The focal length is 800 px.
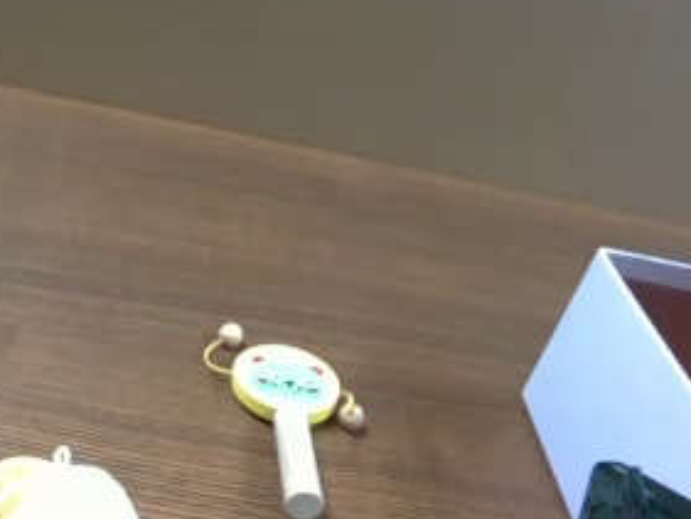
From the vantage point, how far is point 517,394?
430 millimetres

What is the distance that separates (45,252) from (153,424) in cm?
13.5

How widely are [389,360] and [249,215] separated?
5.68 inches

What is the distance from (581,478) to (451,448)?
2.15 inches

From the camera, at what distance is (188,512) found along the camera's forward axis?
302 mm

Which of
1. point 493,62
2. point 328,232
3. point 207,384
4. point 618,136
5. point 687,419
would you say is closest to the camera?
point 687,419

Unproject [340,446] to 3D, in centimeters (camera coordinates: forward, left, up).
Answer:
(36.0, 0.4, -8.2)

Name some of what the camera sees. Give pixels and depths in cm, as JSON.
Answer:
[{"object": "rattle drum", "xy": [276, 384], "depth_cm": 36.2}]

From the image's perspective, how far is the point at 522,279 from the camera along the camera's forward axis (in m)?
0.537

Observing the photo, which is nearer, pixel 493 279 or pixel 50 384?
pixel 50 384

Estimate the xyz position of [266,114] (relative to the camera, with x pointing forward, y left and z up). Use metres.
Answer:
(0.610, 0.061, 0.112)

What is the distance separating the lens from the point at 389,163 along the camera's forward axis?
64.2cm

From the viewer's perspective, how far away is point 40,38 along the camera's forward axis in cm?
56.0

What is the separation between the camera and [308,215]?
533 millimetres

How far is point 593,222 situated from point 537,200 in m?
0.044

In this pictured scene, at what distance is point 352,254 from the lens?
505 mm

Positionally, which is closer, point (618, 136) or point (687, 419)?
point (687, 419)

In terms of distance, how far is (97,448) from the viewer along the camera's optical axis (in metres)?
0.313
